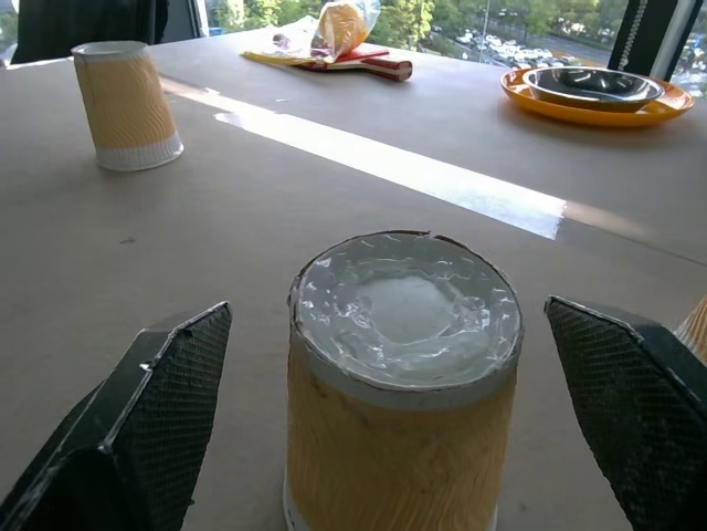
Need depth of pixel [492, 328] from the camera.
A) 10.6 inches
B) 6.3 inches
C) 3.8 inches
C
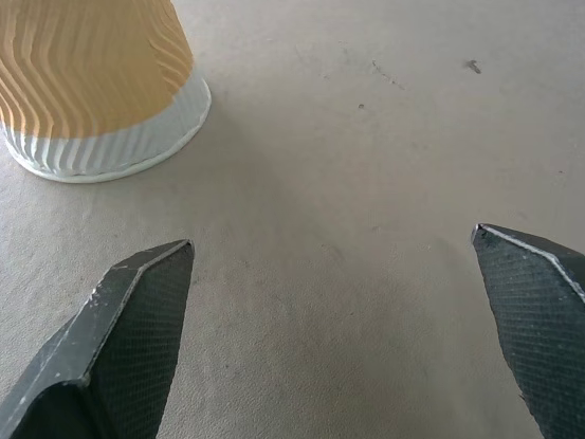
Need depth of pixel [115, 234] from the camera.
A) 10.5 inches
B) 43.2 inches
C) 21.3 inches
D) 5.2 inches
D
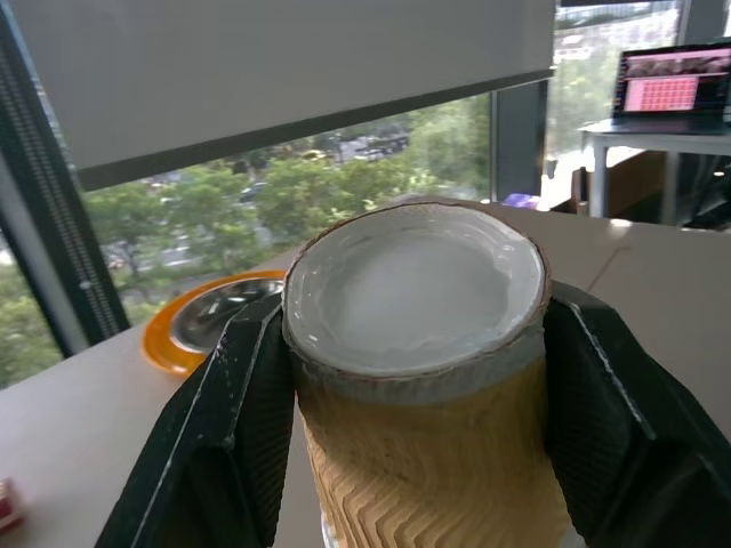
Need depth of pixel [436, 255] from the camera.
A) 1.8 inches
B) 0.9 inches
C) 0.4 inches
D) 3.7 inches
D
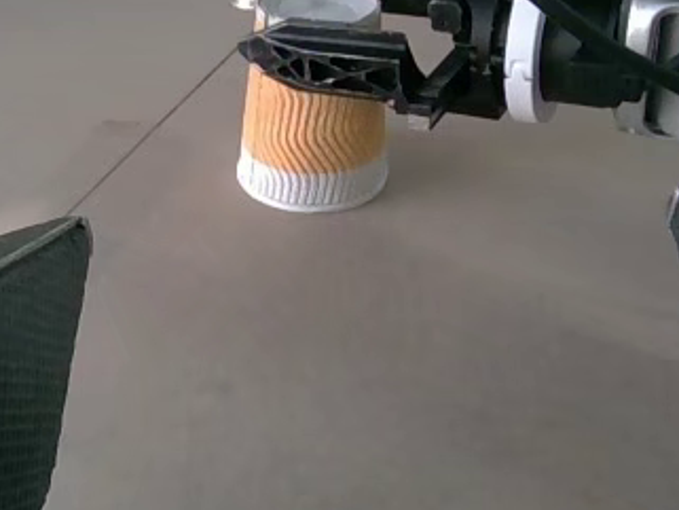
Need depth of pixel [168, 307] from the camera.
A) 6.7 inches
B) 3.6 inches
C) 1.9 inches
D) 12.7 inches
D
